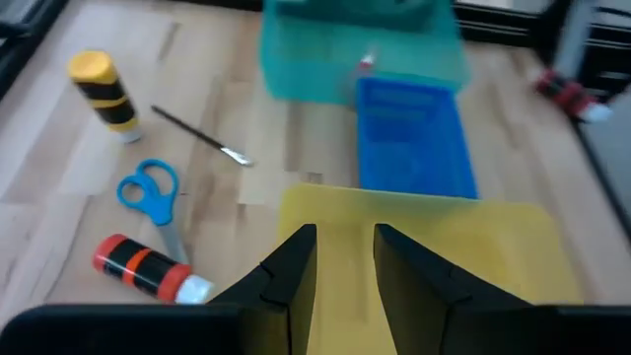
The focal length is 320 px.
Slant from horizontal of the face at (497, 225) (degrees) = 86
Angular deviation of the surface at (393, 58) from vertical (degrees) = 88
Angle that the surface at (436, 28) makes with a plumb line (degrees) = 5
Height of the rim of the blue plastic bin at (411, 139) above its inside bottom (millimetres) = 57
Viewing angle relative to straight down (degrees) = 31
